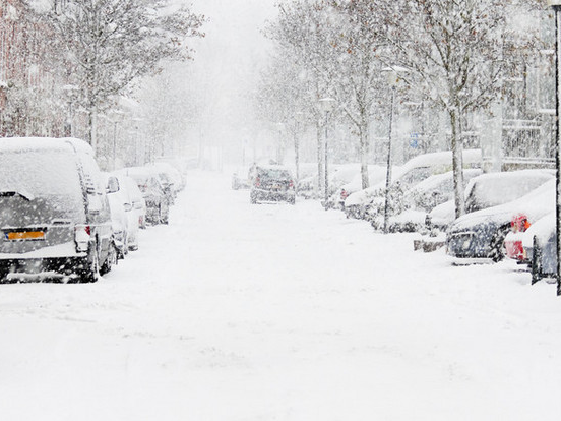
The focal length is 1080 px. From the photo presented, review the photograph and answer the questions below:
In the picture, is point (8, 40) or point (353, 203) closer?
point (353, 203)

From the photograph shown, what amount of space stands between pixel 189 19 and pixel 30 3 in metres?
6.75

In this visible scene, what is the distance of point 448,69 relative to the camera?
2258cm

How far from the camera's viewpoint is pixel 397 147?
193 feet

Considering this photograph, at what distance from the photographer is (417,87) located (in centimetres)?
2647

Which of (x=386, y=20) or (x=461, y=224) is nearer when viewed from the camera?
(x=461, y=224)

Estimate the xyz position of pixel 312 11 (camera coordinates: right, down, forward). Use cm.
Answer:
(134, -833, 4535)

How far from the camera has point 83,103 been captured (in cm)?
3531

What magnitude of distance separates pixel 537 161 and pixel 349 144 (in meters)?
41.3

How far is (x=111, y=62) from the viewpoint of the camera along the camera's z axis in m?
35.0

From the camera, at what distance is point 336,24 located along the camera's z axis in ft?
143

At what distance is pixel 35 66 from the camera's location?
4567cm

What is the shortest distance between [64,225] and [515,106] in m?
20.6

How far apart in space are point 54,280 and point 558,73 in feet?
24.3

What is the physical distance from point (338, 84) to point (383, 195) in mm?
10672

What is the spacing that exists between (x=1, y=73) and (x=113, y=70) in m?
6.54

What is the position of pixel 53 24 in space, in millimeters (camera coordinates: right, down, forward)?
(-7476, -6106, 35447)

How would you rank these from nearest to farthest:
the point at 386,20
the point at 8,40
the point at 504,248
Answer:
the point at 504,248, the point at 386,20, the point at 8,40

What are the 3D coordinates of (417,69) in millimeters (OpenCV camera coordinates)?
(2956, -3045, 23457)

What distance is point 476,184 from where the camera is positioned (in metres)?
19.0

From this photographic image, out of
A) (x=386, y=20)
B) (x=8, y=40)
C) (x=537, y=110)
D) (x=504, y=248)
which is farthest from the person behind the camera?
(x=8, y=40)

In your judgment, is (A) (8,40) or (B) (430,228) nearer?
(B) (430,228)

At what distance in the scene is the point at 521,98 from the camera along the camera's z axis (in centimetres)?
3186
